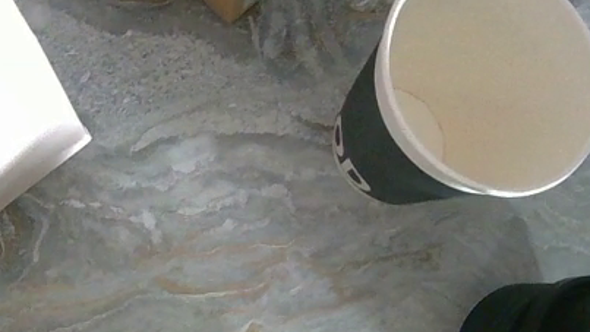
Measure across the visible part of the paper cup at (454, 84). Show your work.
Physical size ≈ 8.5 cm
Endpoints: (376, 46), (587, 151)
Size in the image = sqrt((587 - 376)^2 + (151 - 46)^2) = 236 px
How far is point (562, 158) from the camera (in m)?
0.207
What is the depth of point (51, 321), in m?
0.245
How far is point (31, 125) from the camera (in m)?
0.193
